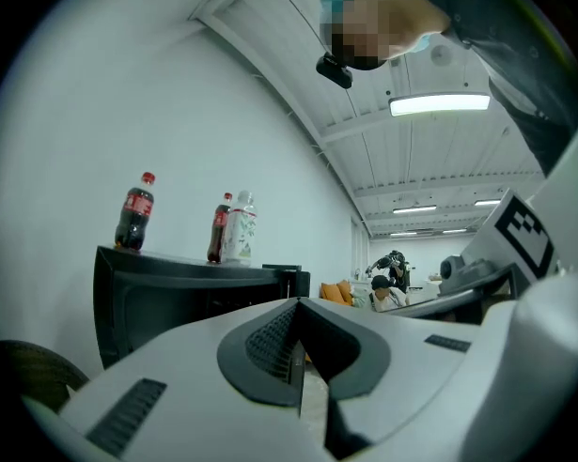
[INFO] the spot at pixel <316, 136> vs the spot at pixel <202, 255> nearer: The spot at pixel <202, 255>.
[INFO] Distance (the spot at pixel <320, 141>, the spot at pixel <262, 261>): 5.7ft.
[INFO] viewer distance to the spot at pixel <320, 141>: 5.7ft.
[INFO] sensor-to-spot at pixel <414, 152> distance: 5.5ft.
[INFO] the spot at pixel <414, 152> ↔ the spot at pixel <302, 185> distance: 6.8ft.
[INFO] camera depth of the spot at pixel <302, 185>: 5.2ft.
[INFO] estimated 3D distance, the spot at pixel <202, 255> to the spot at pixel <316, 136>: 6.2ft.
